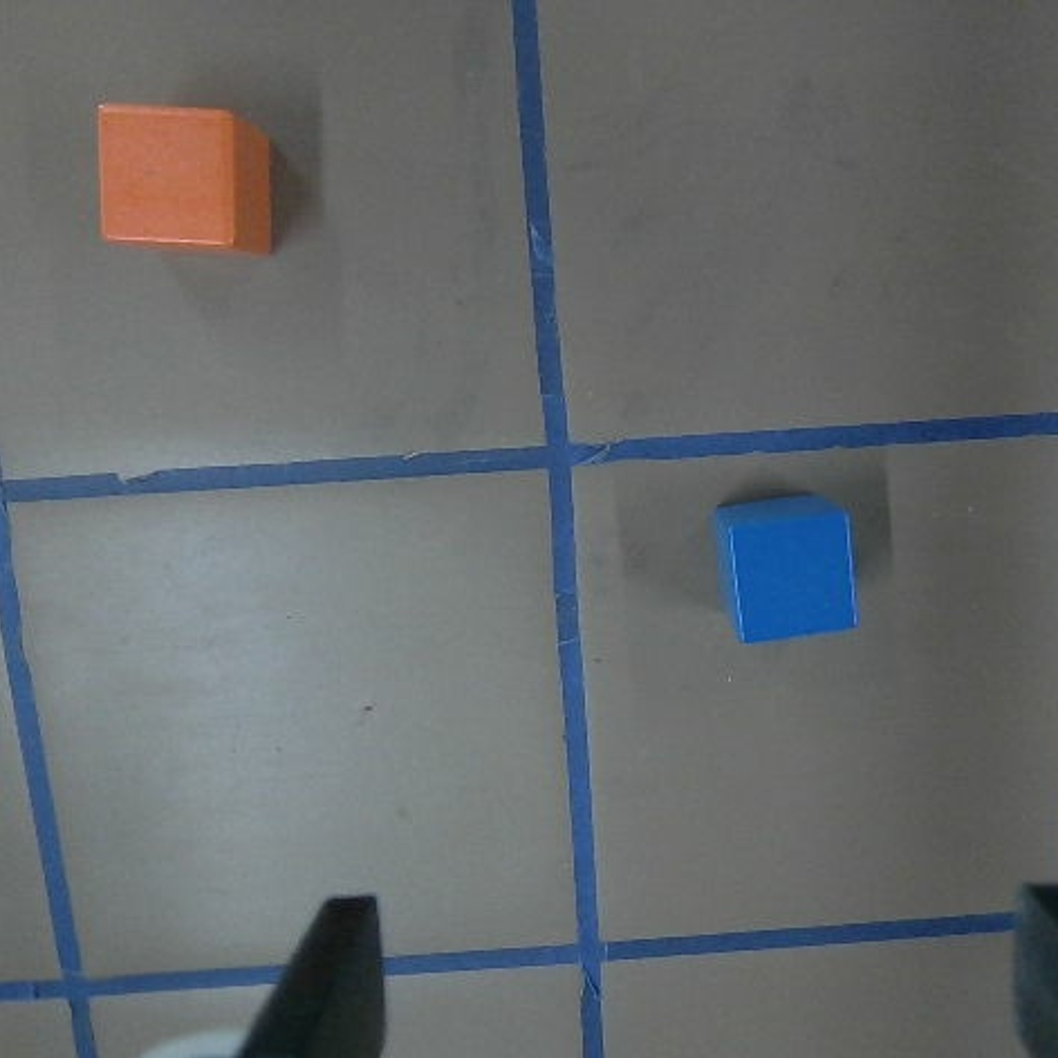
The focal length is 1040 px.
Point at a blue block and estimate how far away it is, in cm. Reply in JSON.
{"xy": [785, 548], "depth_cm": 41.3}
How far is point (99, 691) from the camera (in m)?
0.47
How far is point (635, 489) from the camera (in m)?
0.46
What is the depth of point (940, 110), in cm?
43.1
